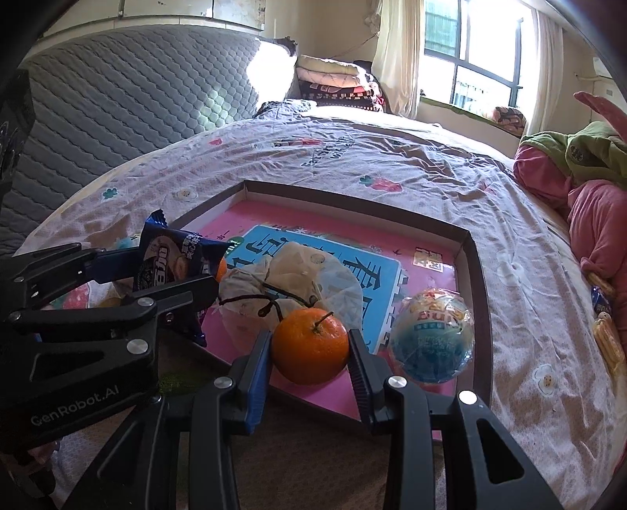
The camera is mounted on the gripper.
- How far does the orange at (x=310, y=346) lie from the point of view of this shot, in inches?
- 3.9 in
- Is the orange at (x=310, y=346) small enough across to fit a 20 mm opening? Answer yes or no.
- no
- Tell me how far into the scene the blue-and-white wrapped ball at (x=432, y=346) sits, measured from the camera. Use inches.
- 4.1 in
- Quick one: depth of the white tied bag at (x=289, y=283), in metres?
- 0.140 m
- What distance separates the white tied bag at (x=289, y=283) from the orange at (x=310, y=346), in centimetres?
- 5.0 cm
